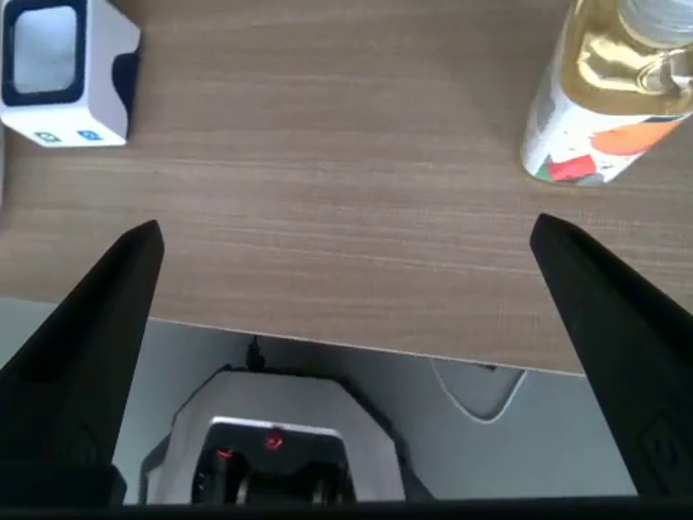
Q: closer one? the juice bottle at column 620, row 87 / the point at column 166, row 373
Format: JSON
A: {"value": "juice bottle at column 620, row 87"}
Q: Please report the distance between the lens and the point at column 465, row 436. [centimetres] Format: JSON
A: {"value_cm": 105.3}
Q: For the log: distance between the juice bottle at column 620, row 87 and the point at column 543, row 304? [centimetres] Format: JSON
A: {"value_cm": 16.0}
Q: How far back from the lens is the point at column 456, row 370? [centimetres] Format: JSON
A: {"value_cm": 107.3}
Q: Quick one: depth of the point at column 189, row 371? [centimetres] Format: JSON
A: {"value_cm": 110.1}
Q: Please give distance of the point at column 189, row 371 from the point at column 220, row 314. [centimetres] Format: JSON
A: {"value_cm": 82.1}
